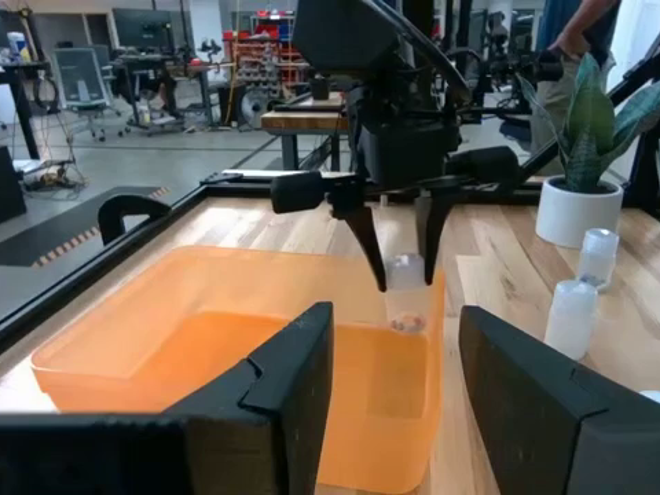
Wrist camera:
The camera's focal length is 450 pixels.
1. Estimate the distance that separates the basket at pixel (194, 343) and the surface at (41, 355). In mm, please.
130 millimetres
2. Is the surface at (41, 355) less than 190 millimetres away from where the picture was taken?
no
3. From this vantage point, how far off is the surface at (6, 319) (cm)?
42.3 centimetres
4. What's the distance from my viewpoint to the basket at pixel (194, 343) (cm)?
40.6 centimetres
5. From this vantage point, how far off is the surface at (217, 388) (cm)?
6.8 centimetres
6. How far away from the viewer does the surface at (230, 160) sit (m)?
3.820 metres
